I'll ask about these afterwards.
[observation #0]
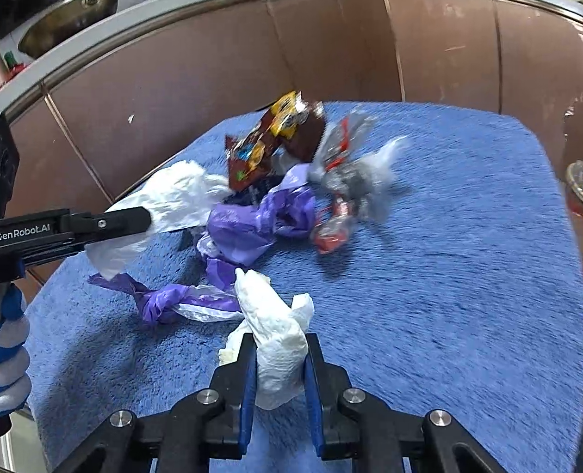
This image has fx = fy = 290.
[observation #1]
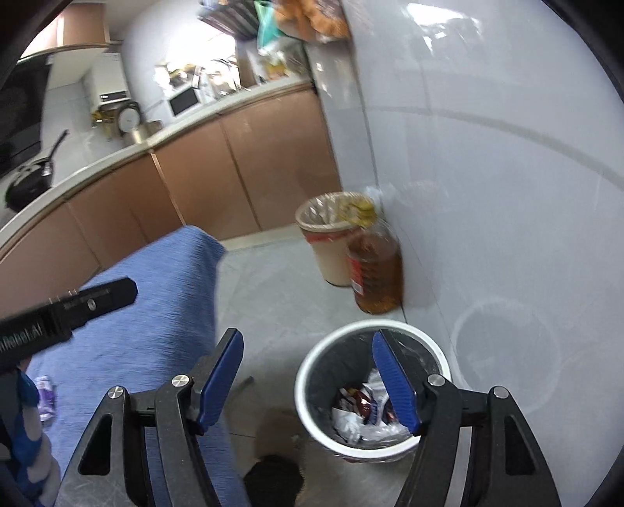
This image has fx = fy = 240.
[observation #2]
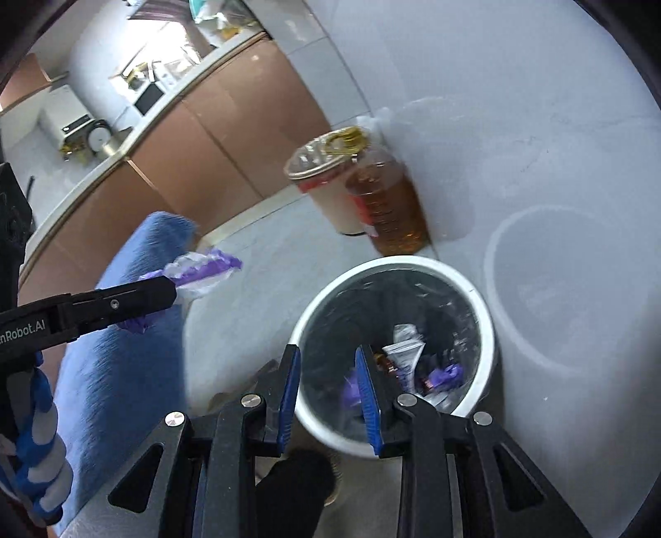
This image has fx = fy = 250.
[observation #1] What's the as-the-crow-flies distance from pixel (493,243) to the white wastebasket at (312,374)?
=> 33.9 cm.
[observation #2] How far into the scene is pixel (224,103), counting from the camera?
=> 74.8 cm.
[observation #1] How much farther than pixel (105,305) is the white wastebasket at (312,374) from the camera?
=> 28.5 cm.
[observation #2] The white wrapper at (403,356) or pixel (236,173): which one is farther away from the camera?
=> Pixel (236,173).
